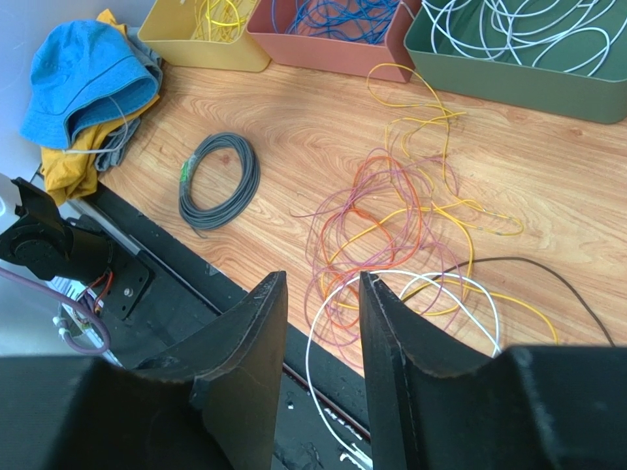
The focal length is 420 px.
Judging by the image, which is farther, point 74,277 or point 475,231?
point 74,277

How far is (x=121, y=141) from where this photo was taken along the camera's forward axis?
2.012ft

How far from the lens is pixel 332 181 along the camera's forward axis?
43.5 centimetres

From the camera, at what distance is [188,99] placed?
1.970 ft

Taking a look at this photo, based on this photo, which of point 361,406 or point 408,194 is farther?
point 408,194

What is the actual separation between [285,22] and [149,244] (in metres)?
0.331

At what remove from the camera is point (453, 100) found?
39.4cm

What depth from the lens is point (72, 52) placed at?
63.7 centimetres

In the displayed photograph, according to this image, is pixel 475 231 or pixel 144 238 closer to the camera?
pixel 475 231

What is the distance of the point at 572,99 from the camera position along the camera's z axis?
0.312 metres

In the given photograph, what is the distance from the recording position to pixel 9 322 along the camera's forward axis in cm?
64.7

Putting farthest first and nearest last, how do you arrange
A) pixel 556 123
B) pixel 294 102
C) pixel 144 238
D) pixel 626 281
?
pixel 144 238, pixel 294 102, pixel 556 123, pixel 626 281

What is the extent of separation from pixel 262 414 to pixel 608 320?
294 mm

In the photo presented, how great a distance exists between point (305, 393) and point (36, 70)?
636 millimetres

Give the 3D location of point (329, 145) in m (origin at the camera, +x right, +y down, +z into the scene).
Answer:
(0.017, -0.095, 0.451)

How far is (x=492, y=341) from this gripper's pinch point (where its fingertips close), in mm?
220

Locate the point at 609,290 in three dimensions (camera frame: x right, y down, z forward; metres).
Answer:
(0.209, 0.039, 0.289)

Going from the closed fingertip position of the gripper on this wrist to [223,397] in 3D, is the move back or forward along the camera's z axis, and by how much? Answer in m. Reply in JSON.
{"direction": "back", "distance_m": 0.094}

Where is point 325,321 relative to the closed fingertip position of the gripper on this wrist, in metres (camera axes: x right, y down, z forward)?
(0.009, 0.063, 0.241)

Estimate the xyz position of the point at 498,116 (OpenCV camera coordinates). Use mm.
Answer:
(164, -105, 367)

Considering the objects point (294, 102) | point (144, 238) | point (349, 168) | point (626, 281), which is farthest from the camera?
point (144, 238)

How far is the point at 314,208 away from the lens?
436mm

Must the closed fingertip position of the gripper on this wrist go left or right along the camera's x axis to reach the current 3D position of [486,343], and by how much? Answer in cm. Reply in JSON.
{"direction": "right", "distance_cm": 13.0}

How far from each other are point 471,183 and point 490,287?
0.302 ft

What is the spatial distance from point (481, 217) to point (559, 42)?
0.557ft

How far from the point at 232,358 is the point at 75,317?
0.576 meters

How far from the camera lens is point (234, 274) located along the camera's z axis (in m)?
0.461
